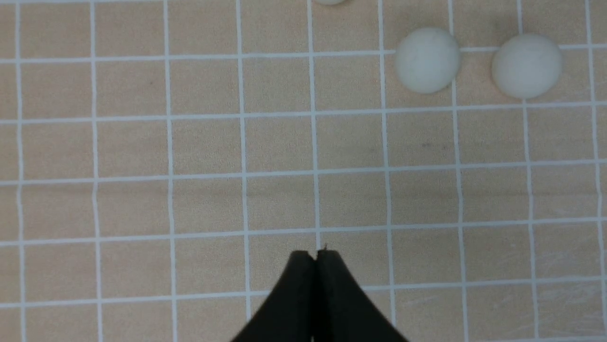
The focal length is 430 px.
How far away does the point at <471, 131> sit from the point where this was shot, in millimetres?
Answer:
289 mm
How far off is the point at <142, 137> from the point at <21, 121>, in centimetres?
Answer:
7.8 cm
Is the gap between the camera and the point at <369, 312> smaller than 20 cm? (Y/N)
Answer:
Y
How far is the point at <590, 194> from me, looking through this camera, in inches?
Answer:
11.4 in
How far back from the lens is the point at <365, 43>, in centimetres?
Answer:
28.8 cm
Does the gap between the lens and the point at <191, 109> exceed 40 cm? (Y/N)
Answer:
N
